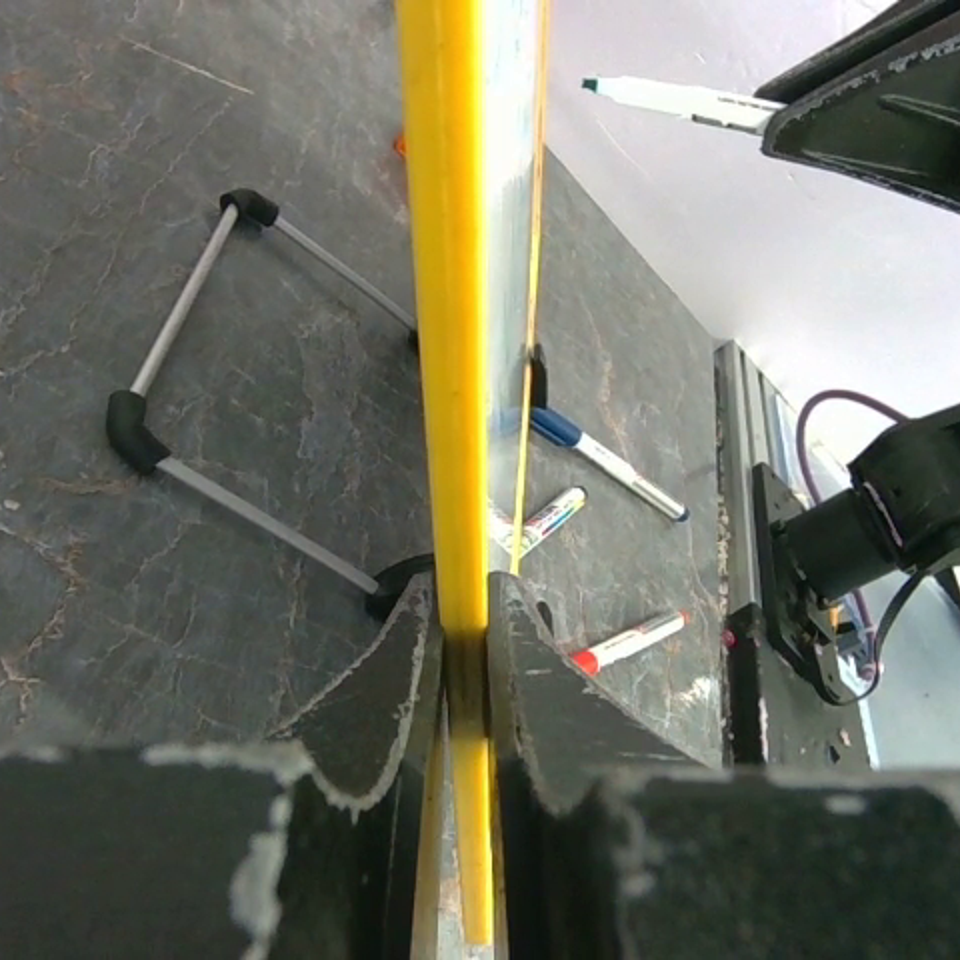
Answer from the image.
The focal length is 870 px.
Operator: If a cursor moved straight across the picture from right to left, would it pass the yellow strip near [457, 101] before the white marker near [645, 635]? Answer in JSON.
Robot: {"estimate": "no"}
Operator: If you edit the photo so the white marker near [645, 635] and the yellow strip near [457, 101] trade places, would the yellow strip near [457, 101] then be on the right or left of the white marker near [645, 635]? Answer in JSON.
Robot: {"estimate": "right"}
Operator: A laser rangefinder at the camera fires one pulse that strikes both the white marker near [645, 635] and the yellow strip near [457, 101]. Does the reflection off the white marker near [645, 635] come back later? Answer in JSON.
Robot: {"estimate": "yes"}
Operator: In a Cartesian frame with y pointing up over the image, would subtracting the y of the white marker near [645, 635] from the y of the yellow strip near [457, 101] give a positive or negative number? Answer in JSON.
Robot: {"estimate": "positive"}
